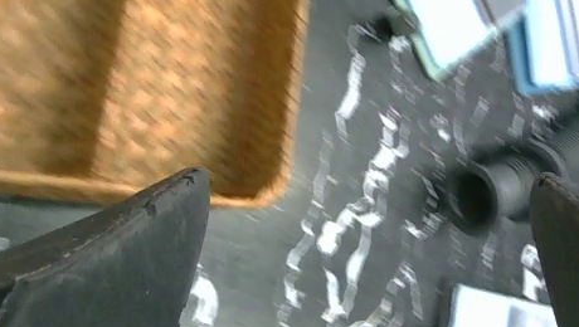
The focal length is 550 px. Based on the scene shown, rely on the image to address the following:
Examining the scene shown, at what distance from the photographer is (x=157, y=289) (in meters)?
0.123

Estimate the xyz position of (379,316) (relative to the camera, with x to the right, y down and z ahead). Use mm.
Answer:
(64, 106, 382)

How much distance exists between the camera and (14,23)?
27.8 centimetres

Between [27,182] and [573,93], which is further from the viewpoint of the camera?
[573,93]

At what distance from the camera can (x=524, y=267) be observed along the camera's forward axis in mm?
461

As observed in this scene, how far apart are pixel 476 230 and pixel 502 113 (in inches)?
4.94

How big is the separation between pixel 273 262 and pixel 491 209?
158 millimetres

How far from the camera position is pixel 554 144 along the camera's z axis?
1.438 ft

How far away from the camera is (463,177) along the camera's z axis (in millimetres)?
392

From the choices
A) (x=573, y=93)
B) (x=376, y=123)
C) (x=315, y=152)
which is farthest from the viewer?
(x=573, y=93)

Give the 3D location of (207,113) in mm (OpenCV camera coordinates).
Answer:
(-46, -29, 323)

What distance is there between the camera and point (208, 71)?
1.063 feet

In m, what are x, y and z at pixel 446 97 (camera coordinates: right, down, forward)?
(0.126, -0.053, 0.423)

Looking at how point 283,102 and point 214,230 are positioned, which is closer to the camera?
point 283,102

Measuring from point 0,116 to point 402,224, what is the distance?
25.6 cm

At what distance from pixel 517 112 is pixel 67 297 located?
0.452 metres

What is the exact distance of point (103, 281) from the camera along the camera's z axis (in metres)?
0.100

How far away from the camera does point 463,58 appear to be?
434 millimetres

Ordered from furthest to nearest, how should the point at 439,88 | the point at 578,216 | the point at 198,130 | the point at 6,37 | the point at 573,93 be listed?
the point at 573,93 → the point at 439,88 → the point at 198,130 → the point at 6,37 → the point at 578,216

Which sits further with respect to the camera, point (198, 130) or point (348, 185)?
point (348, 185)

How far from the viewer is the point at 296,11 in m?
0.289

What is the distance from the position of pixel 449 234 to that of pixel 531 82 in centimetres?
16.9

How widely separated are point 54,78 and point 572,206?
0.253 metres
